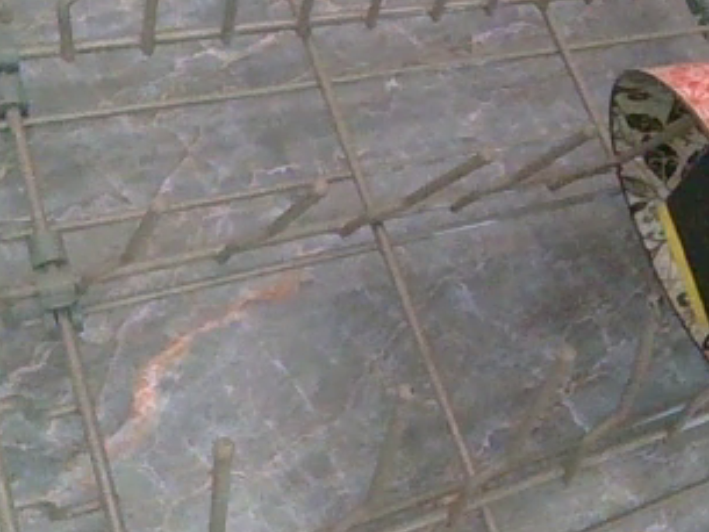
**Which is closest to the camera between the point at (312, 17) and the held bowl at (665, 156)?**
I'd say the held bowl at (665, 156).

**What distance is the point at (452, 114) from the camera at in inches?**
The camera is 15.6 inches from the point at (452, 114).

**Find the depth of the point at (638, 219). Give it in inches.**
Close to 13.4 inches.

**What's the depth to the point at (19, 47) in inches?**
Around 14.0 inches.

